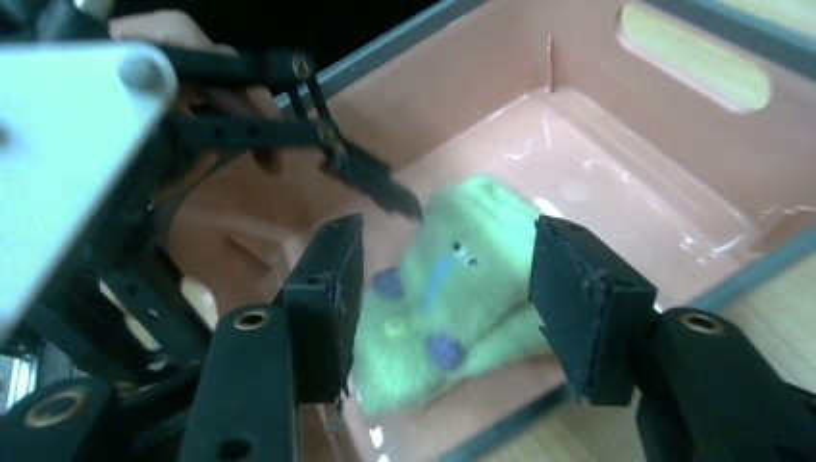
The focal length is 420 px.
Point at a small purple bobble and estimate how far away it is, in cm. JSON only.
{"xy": [445, 351], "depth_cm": 17.7}
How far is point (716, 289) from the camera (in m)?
0.115
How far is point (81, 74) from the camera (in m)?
0.104
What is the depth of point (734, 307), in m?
0.186
